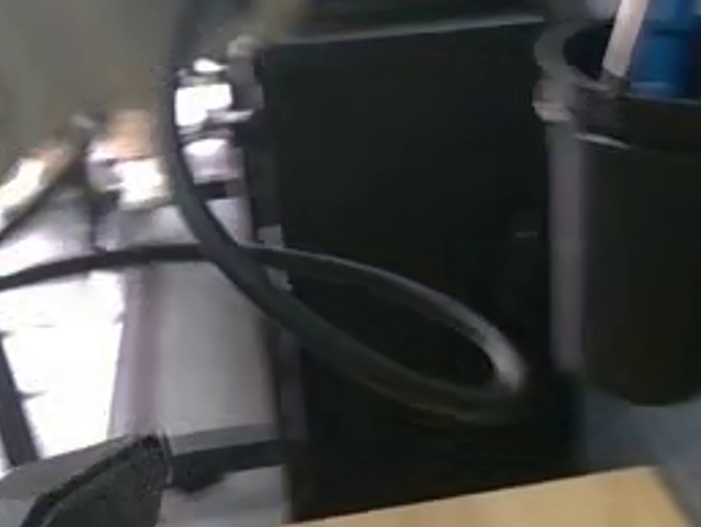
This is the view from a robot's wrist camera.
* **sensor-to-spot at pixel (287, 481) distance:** 85 cm
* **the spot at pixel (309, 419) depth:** 81 cm
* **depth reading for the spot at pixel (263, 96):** 74 cm
